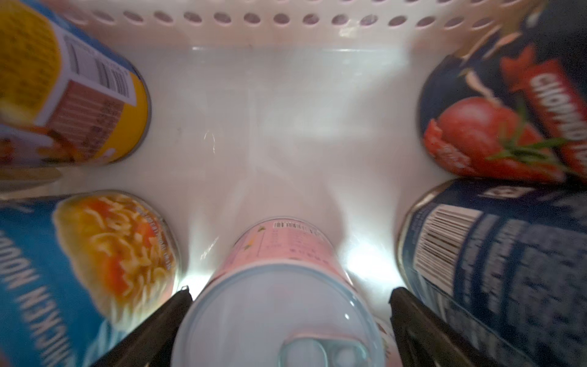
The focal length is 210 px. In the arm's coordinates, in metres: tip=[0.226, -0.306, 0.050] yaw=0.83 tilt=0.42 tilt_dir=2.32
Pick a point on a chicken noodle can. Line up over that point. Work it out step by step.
Chicken noodle can: at (76, 105)
Where the gripper would land: (289, 263)
Error right in the image ≈ -0.086 m
Error up in the image ≈ 0.080 m
Image right, in the arm's axes = (cos(yaw), sin(yaw)) = (cos(0.83), sin(0.83)) = (0.675, 0.738)
Image up, in the arm's axes = (-sin(yaw), cos(yaw)) = (-0.738, 0.675)
Move = error right × image right + error up × image up = -0.086 × (0.675, 0.738) + 0.080 × (-0.738, 0.675) = (-0.117, -0.009) m
Target = tip + move = (0.226, -0.306) + (-0.117, -0.009) = (0.109, -0.315) m
Distance to move = √((-0.117)² + (-0.009)²) = 0.117 m
Already lined up (within 0.02 m)? 0.117 ≥ 0.02, so no
